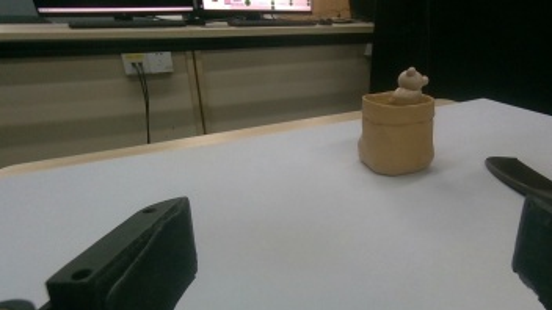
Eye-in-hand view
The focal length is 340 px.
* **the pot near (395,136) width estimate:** 7.4 centimetres
